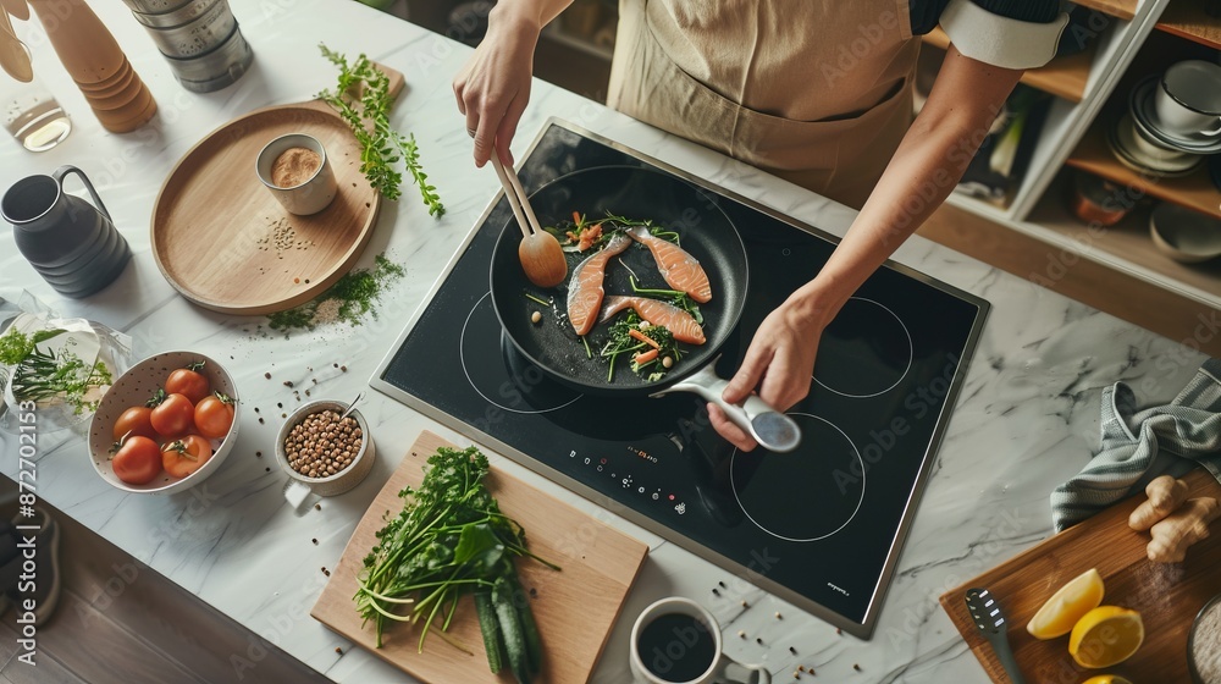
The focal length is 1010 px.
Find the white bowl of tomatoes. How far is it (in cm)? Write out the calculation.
Position in the image: (165, 424)
Endpoints: (99, 474), (227, 374)
Apparent span = sqrt((227 - 99)^2 + (474 - 374)^2) = 162 px
Actual span: about 16.9 cm
Distance = focal length * actual span / apparent span = 1010 * 16.9 / 162 = 105.4 cm
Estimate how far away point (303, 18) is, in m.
1.349
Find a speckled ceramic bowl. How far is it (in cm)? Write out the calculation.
Position in the image: (141, 393)
Endpoints: (93, 465), (224, 369)
Apparent span = sqrt((224 - 93)^2 + (465 - 369)^2) = 162 px
Actual span: about 17.0 cm
Distance = focal length * actual span / apparent span = 1010 * 17.0 / 162 = 106.0 cm
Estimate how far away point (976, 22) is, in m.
0.954
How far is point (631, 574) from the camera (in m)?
0.994
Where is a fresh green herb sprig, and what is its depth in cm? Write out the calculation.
Position in the image: (381, 130)
Endpoints: (321, 44), (434, 215)
Apparent span = sqrt((434 - 321)^2 + (215 - 44)^2) = 205 px
Actual span: about 25.1 cm
Distance = focal length * actual span / apparent span = 1010 * 25.1 / 205 = 123.7 cm
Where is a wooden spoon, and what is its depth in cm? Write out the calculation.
Position in the image: (532, 235)
Endpoints: (493, 153), (554, 286)
Apparent span = sqrt((554 - 493)^2 + (286 - 153)^2) = 146 px
Actual span: about 16.3 cm
Distance = focal length * actual span / apparent span = 1010 * 16.3 / 146 = 112.8 cm
